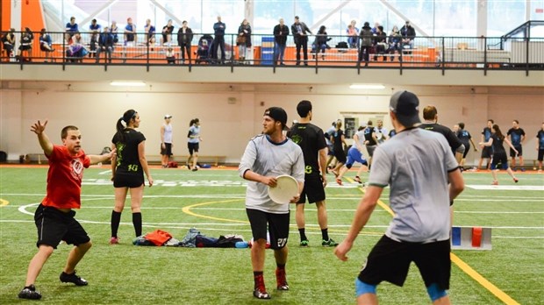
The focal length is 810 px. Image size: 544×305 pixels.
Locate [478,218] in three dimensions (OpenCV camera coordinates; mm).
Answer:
(4115, 1319, 16047)

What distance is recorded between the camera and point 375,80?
34.4 m

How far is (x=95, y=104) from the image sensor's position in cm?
3850

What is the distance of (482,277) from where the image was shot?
9445 mm

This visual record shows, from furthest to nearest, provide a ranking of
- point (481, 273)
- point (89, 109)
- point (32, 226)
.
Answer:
point (89, 109) > point (32, 226) > point (481, 273)

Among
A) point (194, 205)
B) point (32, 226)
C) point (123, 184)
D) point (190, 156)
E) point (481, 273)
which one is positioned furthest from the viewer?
point (190, 156)

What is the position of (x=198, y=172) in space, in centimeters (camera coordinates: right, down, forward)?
(-281, 76, 3089)

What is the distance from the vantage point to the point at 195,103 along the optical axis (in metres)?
38.2

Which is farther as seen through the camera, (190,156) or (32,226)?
(190,156)

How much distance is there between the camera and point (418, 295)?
332 inches

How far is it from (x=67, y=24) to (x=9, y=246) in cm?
2696

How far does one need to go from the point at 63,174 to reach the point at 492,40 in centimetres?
3385

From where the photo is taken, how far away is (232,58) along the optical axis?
34.2 meters

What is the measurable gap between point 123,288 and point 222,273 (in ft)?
4.56

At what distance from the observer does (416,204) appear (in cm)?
555

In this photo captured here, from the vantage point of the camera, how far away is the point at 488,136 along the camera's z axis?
116 feet

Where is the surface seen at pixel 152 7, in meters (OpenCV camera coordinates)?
(-6.08, -7.37, 40.88)

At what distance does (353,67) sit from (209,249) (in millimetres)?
23716

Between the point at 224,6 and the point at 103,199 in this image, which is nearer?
the point at 103,199

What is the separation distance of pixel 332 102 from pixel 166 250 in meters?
27.2

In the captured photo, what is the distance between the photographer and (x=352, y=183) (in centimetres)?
2544

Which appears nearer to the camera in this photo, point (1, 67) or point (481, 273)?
point (481, 273)

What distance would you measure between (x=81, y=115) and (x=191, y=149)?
913 cm
